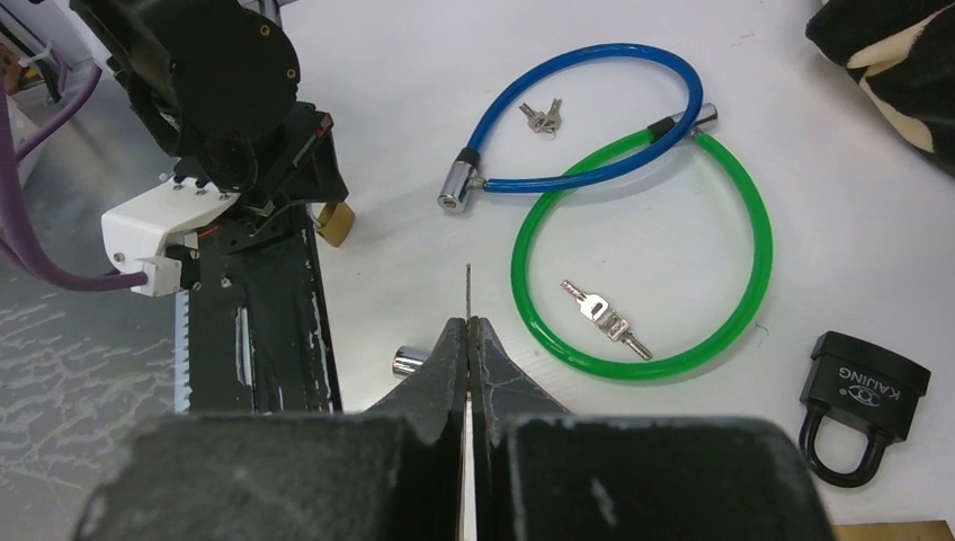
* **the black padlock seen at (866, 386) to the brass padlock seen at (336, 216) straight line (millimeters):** 397
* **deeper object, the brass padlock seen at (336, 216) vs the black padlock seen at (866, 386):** brass padlock
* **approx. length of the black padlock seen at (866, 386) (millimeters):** 87
